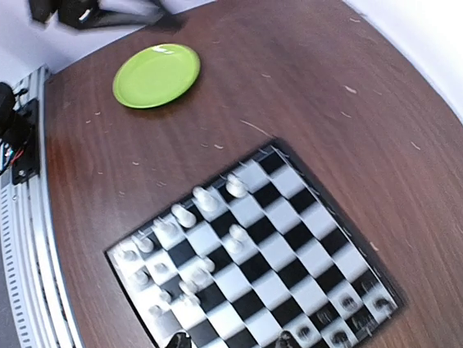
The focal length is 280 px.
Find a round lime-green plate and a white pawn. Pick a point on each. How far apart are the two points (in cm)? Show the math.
Round lime-green plate: at (159, 74), depth ≈ 44.6 cm
White pawn: at (184, 217), depth ≈ 33.7 cm
Difference across the image ≈ 24.7 cm
Depth difference = 44.6 − 33.7 = 10.9 cm
Straight-line distance = √(difference across the image² + depth difference²) = √(24.7² + 10.9²) = 27.0 cm
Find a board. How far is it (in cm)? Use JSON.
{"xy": [304, 275], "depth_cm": 30.4}
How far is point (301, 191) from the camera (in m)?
0.338
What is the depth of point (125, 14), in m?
0.150
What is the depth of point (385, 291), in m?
0.284
